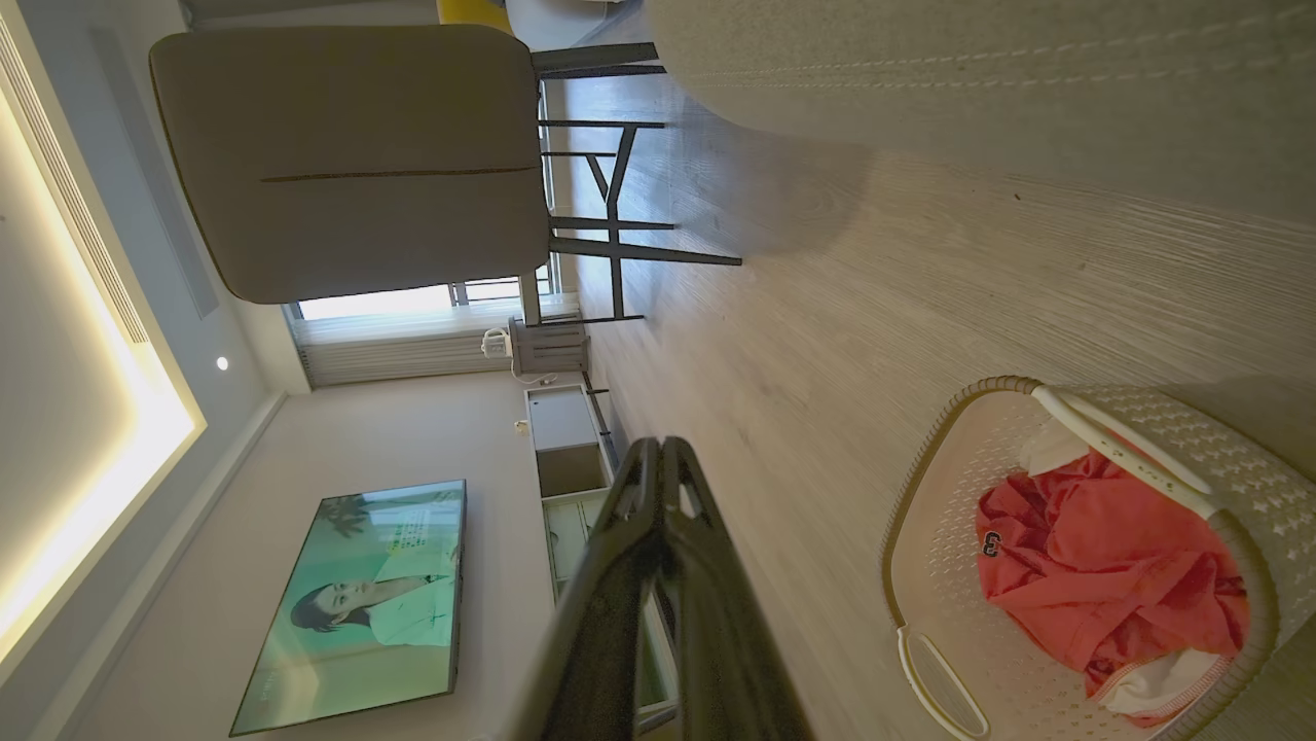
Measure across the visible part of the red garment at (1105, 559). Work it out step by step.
Physical size ≈ 14.7 cm
Edge pixels: (1077, 460), (1134, 662)
Size in pixels = √((1134 - 1077)² + (662 - 460)²) = 210 px
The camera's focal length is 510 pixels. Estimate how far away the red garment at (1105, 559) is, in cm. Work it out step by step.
Depth = focal length × physical size / size in pixels = 510 × 14.7 / 210 = 35.7 cm
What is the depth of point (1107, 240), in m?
0.407
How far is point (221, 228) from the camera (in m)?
0.729
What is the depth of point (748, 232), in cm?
105.3
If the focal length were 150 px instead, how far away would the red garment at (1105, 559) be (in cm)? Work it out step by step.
Depth = focal length × physical size / size in pixels = 150 × 14.7 / 210 = 10.5 cm
